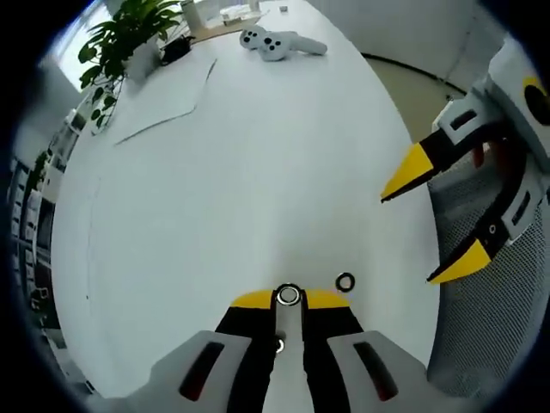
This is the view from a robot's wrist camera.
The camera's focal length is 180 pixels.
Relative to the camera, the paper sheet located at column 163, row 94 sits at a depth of 27.5 centimetres.
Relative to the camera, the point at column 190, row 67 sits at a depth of 30.0 centimetres.
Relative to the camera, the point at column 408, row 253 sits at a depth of 15.8 centimetres.
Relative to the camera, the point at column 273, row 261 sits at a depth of 16.8 centimetres.
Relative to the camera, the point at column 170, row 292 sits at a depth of 16.4 centimetres.
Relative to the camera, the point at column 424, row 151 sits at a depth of 8.9 centimetres.
